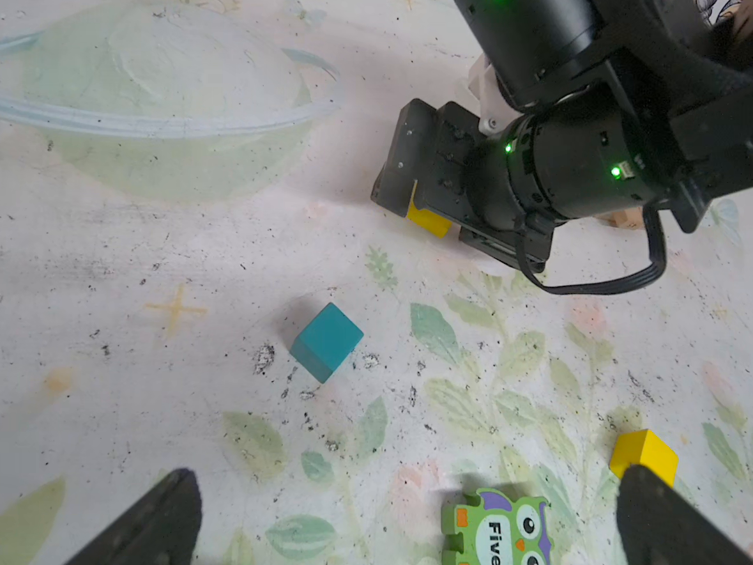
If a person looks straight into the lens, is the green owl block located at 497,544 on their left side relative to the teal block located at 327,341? yes
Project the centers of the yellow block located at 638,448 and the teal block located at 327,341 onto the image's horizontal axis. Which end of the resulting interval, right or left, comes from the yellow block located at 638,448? right
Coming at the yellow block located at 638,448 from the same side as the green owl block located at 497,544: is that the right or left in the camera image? left
